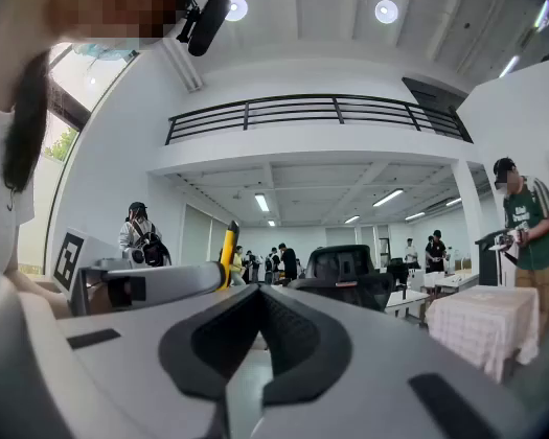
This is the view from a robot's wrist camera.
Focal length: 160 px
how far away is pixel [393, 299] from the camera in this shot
1579 mm
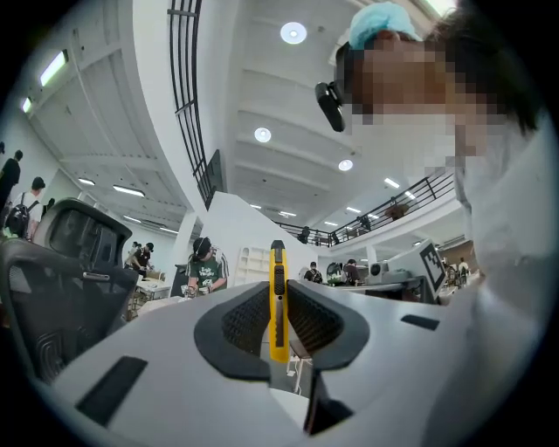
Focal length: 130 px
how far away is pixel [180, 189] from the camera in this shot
2115 mm
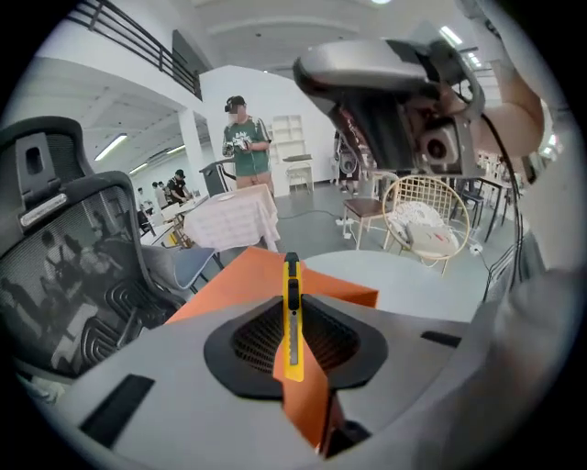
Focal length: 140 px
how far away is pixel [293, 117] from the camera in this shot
2691 mm
